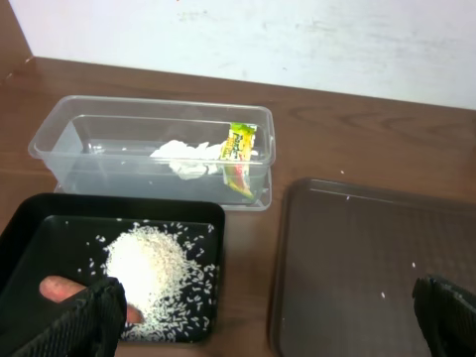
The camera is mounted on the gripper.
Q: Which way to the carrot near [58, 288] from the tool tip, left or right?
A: left
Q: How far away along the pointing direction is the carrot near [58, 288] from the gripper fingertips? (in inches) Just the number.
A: 8
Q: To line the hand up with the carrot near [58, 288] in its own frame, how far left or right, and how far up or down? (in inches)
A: left: 10, down: 8
